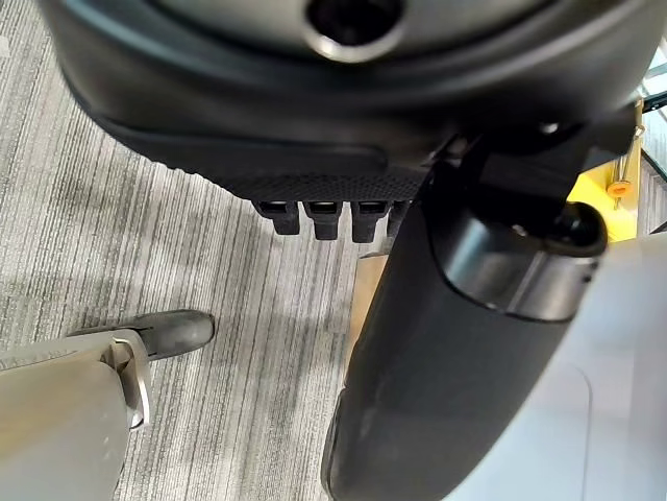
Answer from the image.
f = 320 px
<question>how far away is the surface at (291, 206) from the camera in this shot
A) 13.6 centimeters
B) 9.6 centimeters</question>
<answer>A) 13.6 centimeters</answer>
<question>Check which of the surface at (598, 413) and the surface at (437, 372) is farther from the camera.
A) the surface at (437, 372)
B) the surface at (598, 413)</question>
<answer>B) the surface at (598, 413)</answer>
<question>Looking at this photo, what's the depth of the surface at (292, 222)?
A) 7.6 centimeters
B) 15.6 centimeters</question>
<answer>B) 15.6 centimeters</answer>
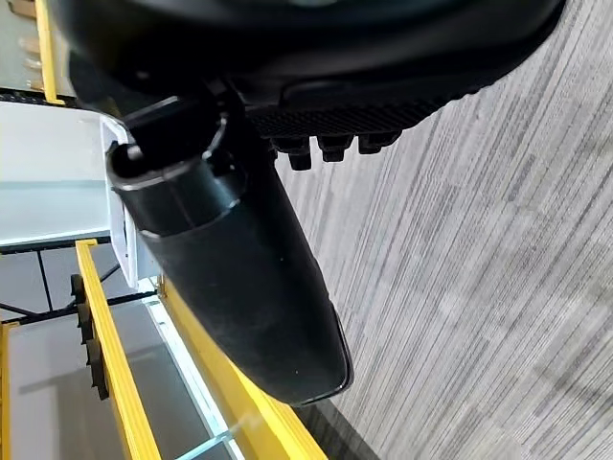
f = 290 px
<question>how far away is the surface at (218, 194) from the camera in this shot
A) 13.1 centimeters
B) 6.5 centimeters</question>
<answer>B) 6.5 centimeters</answer>
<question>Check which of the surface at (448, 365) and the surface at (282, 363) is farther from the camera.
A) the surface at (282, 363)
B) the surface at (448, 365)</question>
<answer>B) the surface at (448, 365)</answer>
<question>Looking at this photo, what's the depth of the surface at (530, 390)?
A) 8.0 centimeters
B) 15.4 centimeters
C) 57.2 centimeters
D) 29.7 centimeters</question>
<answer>C) 57.2 centimeters</answer>
